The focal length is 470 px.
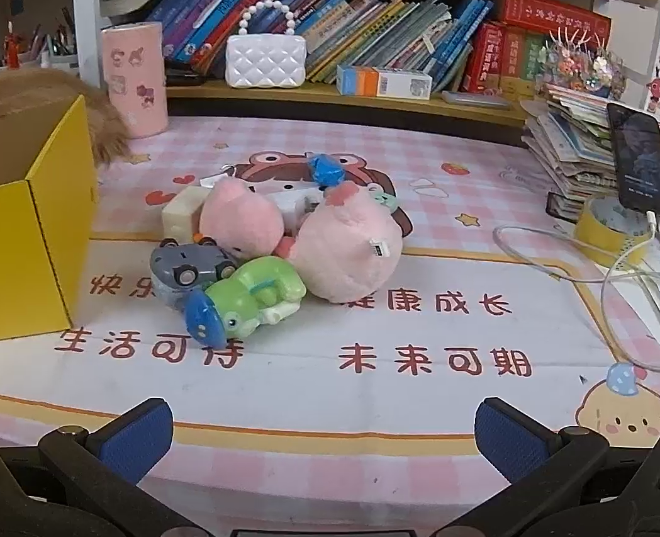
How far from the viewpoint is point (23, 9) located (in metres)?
0.826

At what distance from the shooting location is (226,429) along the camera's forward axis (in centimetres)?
24.9

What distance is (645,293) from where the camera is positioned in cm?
38.8

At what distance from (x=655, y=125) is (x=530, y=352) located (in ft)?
1.250

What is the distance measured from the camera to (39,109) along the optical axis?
15.36 inches

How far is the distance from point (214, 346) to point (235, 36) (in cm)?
54.9

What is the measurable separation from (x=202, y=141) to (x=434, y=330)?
42.6 cm

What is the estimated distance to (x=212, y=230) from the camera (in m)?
0.336

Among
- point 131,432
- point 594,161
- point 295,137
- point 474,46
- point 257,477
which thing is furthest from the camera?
point 474,46

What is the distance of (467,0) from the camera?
682 millimetres

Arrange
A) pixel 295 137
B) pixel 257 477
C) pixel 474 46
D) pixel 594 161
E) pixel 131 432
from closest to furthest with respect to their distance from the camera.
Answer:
pixel 131 432, pixel 257 477, pixel 594 161, pixel 295 137, pixel 474 46

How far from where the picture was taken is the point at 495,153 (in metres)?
0.662

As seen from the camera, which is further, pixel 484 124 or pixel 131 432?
pixel 484 124

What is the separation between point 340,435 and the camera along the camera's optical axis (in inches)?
9.93

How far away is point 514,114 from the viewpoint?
718 mm

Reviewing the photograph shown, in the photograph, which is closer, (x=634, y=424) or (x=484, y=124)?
(x=634, y=424)

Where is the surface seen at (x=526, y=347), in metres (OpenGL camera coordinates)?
(0.145, -0.057, -0.320)

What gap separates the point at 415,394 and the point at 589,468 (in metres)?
0.214

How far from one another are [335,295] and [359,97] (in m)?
0.466

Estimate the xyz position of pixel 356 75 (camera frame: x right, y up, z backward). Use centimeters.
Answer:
(4.1, 29.6, -68.2)

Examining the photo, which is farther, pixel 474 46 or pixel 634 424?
pixel 474 46

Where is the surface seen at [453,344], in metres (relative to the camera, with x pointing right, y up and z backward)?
(0.087, -0.053, -0.319)

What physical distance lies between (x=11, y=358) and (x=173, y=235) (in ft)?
0.542
